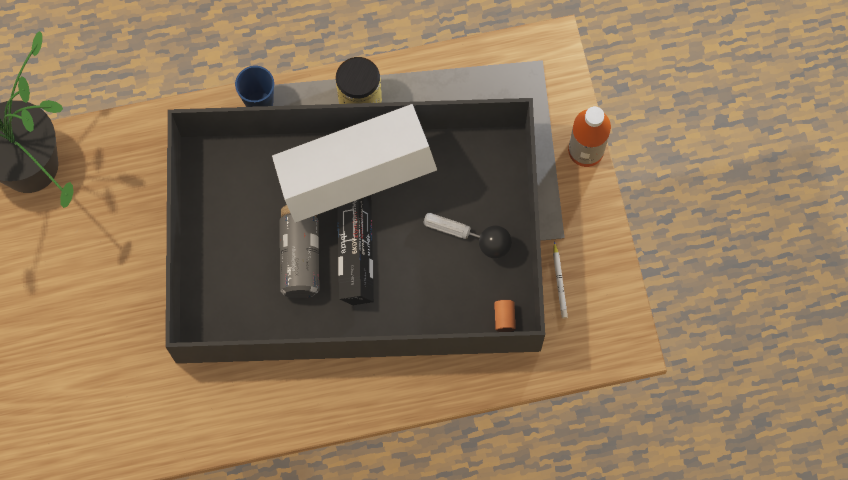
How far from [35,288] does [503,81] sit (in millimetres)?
866

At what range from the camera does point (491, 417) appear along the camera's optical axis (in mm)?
3824

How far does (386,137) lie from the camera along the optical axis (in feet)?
9.386

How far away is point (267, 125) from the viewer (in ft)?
9.743

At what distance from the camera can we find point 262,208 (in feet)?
9.758

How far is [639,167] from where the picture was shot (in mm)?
3984

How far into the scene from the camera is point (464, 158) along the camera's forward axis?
2998 millimetres

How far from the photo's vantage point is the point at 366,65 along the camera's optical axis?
293.2 centimetres

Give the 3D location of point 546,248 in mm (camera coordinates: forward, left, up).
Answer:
(2958, -205, -14)

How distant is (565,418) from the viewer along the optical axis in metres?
3.822

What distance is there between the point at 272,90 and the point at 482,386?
602mm

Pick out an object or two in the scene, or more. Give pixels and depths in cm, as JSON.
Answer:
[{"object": "cylinder", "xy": [505, 316], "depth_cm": 288.6}, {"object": "box", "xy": [353, 163], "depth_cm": 283.9}]

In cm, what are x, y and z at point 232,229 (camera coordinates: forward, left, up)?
(296.4, 32.1, 1.8)

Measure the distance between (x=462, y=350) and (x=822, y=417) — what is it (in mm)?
1252

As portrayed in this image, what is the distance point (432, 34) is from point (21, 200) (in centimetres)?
136.0

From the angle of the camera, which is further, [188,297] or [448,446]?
[448,446]

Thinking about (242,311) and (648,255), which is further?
(648,255)
